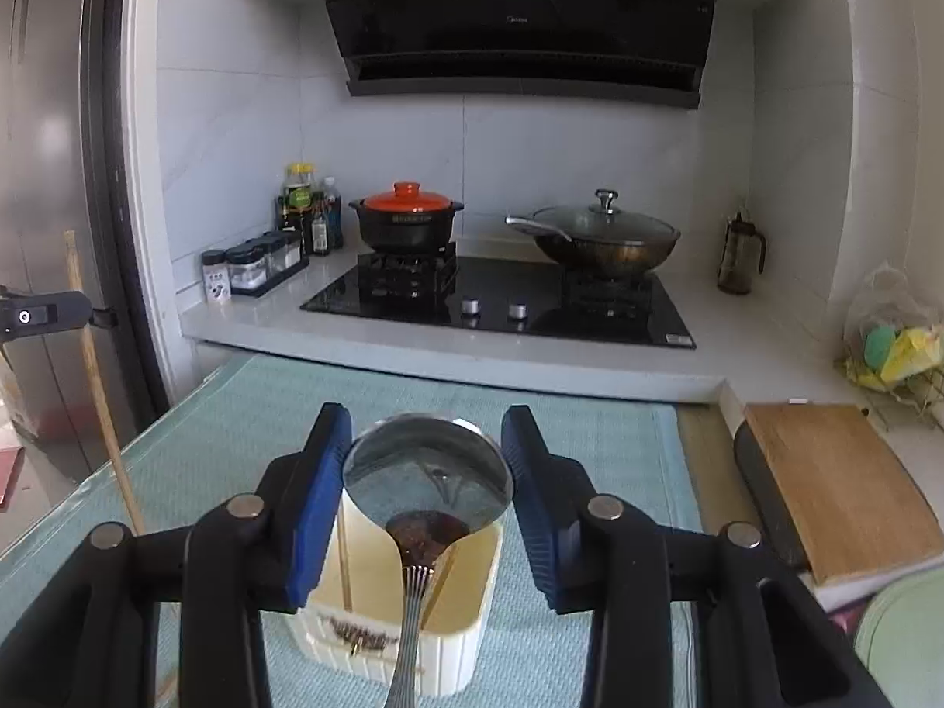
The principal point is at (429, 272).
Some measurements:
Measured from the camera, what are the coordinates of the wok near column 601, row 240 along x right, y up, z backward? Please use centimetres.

[31.8, 8.7, -81.2]

